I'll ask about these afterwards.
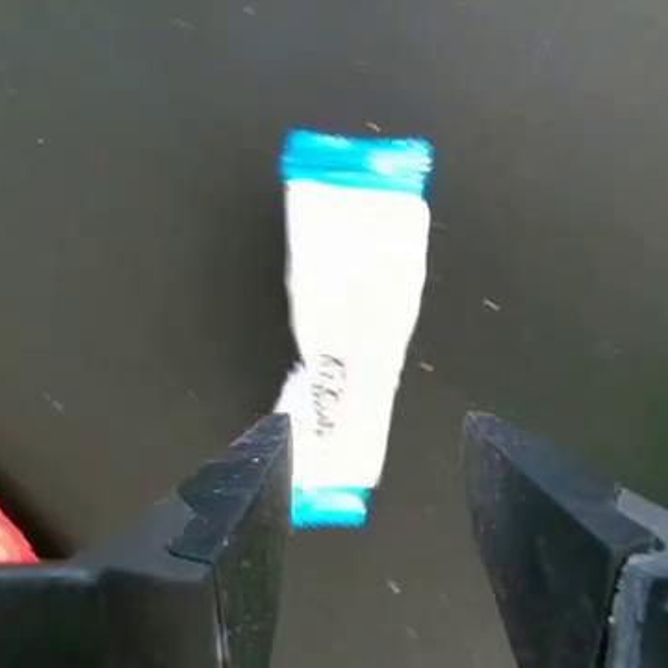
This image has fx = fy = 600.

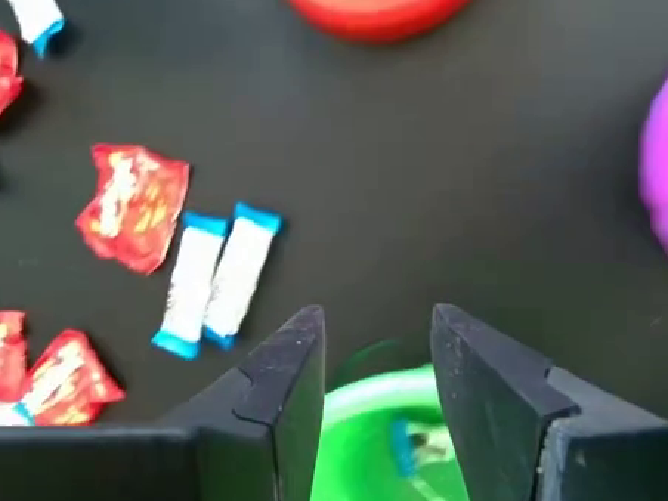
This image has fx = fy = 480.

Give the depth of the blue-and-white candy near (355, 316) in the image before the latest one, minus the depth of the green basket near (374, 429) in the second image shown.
-14.5 cm
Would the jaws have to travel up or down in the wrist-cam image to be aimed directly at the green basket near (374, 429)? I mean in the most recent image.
down
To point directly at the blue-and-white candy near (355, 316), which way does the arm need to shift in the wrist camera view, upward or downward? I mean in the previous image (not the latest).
up
